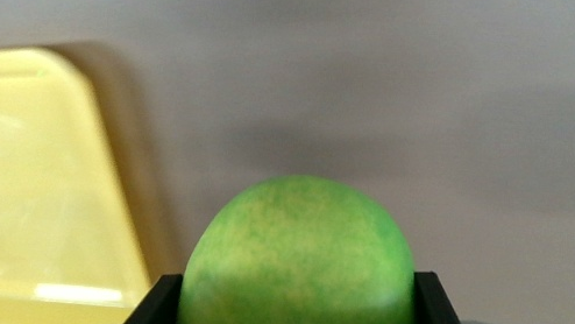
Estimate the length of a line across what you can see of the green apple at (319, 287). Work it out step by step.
True size ≈ 7.2 cm
Endpoints: (182, 287), (412, 287)
Size in the image = 412 − 182 = 230 px
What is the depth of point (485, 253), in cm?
31.4
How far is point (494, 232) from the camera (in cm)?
30.7
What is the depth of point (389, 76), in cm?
28.1
